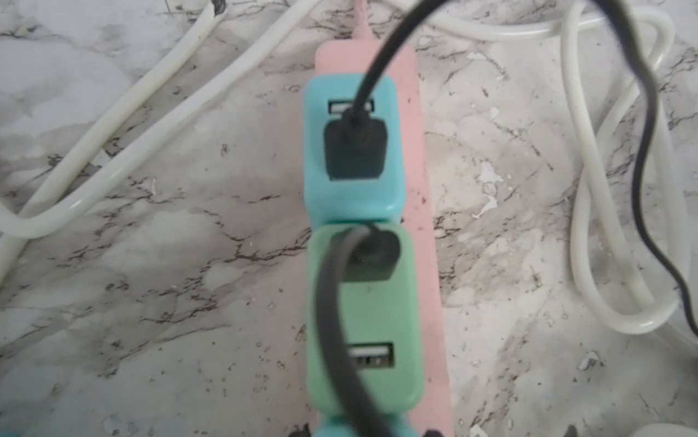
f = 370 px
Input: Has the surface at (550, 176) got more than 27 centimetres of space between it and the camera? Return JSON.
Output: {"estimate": false}
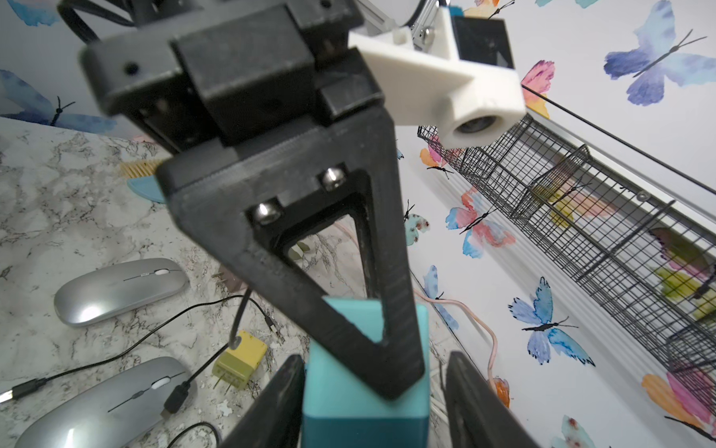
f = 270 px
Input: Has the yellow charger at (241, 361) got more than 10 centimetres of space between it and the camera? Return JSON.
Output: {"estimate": true}
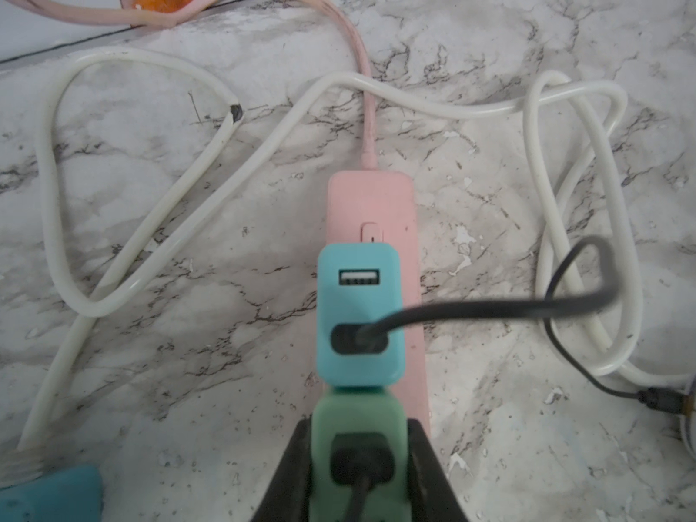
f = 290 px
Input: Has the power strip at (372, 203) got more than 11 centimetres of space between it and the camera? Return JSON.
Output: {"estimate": true}
